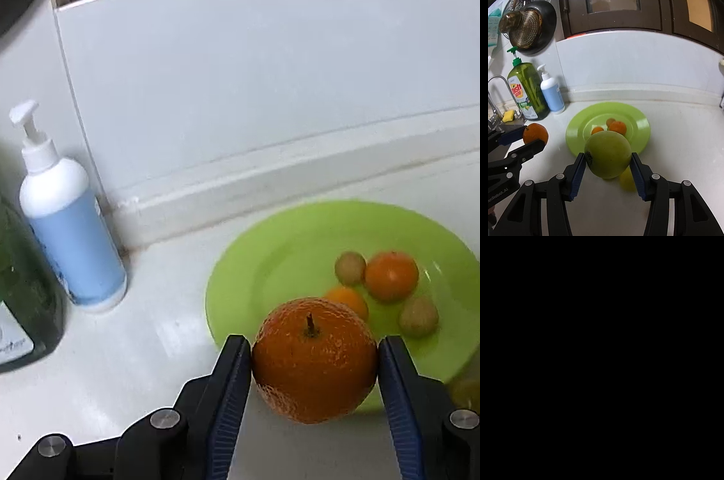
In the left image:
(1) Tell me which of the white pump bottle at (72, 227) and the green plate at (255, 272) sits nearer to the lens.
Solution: The closer one is the white pump bottle.
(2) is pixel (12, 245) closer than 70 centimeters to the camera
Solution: yes
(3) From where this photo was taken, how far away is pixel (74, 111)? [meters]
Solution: 0.322 meters or so.
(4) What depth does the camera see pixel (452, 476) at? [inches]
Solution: It's roughly 2.3 inches from the lens.
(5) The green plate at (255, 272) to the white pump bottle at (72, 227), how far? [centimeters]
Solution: Somewhere around 15.3 centimeters.
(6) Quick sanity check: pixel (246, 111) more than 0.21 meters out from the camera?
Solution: yes
